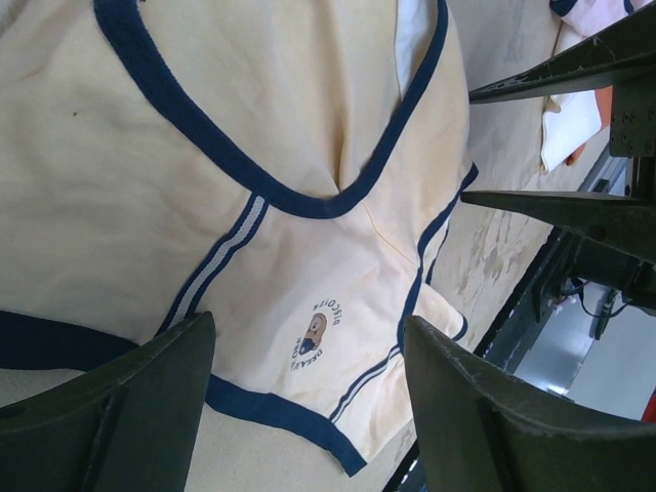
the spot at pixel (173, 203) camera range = 142 millimetres.
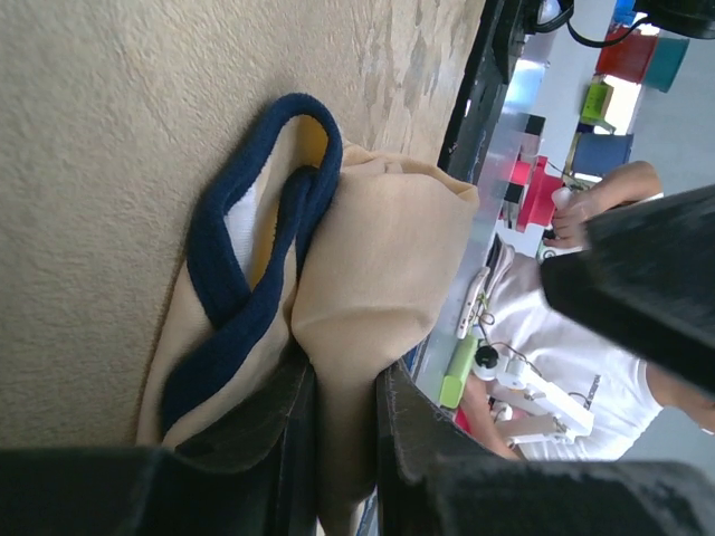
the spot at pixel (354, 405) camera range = 112 millimetres.
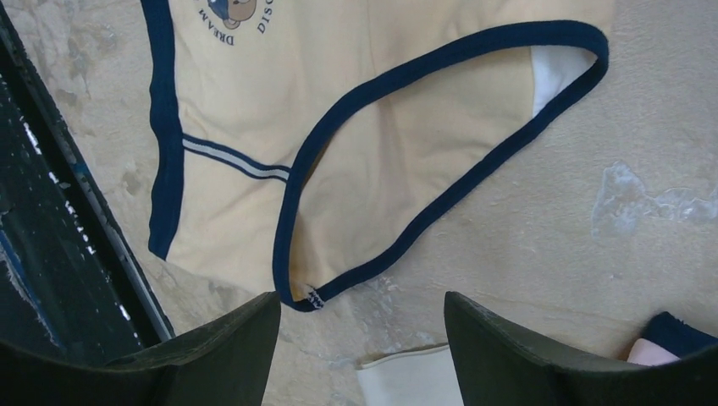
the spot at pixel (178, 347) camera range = 82 millimetres.
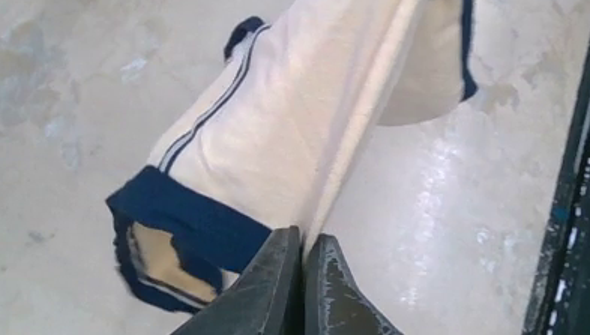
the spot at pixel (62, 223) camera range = 468 millimetres.
